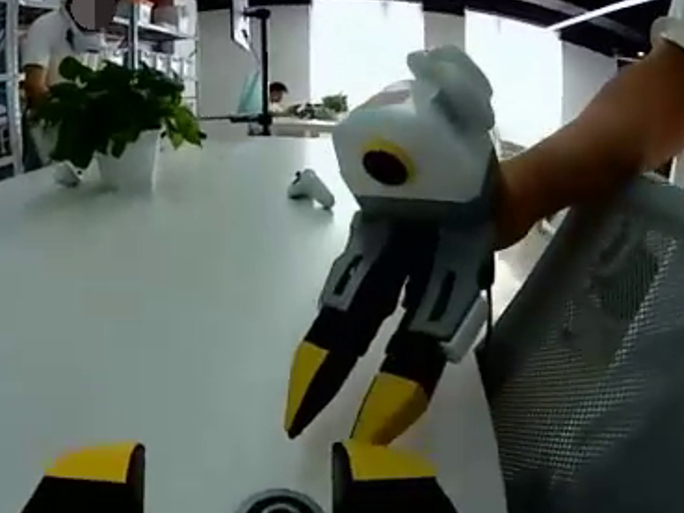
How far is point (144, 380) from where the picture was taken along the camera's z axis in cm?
23.8

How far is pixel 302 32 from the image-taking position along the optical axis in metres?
5.159

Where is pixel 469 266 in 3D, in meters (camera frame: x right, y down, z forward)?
(0.062, 0.005, 0.183)

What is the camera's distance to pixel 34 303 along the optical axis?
295 mm

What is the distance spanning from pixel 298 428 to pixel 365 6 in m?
6.105

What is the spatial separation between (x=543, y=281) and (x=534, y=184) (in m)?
0.084

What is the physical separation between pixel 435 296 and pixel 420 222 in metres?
0.046

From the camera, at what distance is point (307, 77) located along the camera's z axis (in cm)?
535.7

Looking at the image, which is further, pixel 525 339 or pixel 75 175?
pixel 75 175

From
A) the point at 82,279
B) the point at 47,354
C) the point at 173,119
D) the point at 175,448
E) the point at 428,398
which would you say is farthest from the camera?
the point at 173,119

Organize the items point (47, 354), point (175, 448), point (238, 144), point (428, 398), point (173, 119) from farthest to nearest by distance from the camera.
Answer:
point (238, 144)
point (173, 119)
point (47, 354)
point (175, 448)
point (428, 398)

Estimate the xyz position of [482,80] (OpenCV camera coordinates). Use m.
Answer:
(0.071, -0.082, 0.167)

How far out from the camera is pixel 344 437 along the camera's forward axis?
22.0 cm

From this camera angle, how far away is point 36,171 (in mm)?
949

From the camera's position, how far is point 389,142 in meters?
0.170

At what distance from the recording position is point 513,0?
178.62 inches

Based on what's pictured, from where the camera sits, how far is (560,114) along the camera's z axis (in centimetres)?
518.0

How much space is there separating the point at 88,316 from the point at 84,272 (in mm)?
108

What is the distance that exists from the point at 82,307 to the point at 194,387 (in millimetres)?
162

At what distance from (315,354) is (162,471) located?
0.349ft

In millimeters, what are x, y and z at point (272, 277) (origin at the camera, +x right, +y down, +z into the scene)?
(-74, 23, 412)

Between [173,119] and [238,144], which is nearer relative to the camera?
[173,119]

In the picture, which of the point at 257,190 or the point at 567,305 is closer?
the point at 567,305
